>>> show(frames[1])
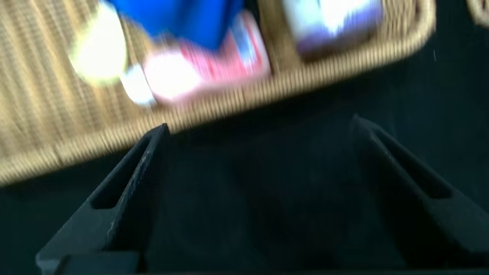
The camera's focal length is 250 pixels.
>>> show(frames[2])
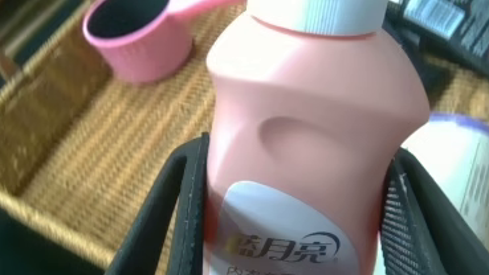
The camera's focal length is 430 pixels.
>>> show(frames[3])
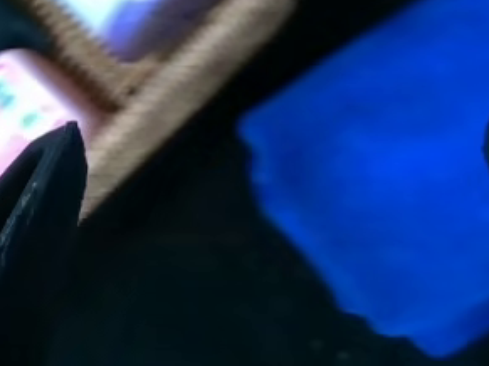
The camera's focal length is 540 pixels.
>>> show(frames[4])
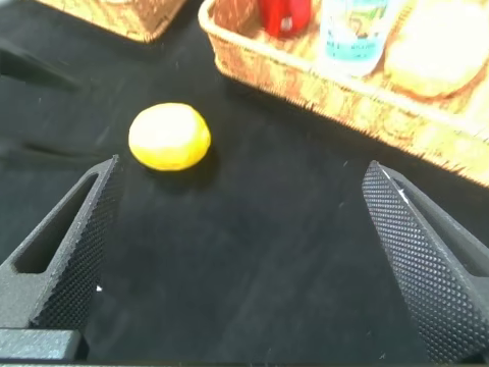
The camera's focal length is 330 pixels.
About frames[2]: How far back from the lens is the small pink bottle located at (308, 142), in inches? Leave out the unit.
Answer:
3.4
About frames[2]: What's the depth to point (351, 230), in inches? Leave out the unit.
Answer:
3.8
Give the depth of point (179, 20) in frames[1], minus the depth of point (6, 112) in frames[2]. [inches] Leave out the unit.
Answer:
-7.2
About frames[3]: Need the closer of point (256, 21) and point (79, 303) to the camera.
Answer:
point (256, 21)
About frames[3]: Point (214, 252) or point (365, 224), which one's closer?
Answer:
point (365, 224)
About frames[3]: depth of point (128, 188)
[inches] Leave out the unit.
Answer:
9.8
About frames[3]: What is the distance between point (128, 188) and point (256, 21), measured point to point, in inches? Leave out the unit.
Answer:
3.8
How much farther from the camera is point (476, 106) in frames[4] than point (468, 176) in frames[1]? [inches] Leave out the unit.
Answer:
3.3
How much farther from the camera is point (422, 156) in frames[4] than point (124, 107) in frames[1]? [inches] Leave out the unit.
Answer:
3.3
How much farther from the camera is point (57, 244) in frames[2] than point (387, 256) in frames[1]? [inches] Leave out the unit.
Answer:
3.9
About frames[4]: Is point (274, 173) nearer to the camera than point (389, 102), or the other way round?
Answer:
point (389, 102)
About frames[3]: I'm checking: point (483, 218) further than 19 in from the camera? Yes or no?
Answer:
No.
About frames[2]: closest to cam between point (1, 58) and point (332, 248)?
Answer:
point (332, 248)
